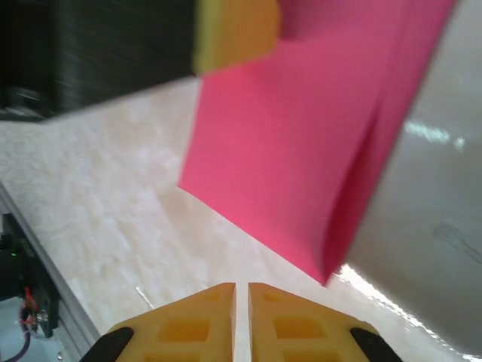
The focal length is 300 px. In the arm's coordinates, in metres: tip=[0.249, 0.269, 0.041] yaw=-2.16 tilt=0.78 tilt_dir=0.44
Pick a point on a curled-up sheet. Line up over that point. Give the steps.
Curled-up sheet: pixel (297, 126)
Where the gripper would land: (296, 266)
Error right in the picture ~ 0.000 m
Error up in the picture ~ 0.055 m
Picture right, in the arm's axes = (cos(yaw), sin(yaw)) = (cos(-2.16), sin(-2.16)) = (-0.556, -0.831)
Picture up, in the arm's axes = (-sin(yaw), cos(yaw)) = (0.831, -0.556)
Move = error right * picture right + error up * picture up = 0.000 * (-0.556, -0.831) + 0.055 * (0.831, -0.556) = (0.046, -0.031) m
Target = tip + move = (0.249, 0.269) + (0.046, -0.031) = (0.295, 0.238) m
Length of the move = sqrt(0.046**2 + (-0.031)**2) = 0.055 m
Lined up before moving (within 0.02 m)? 0.055 >= 0.02, so no
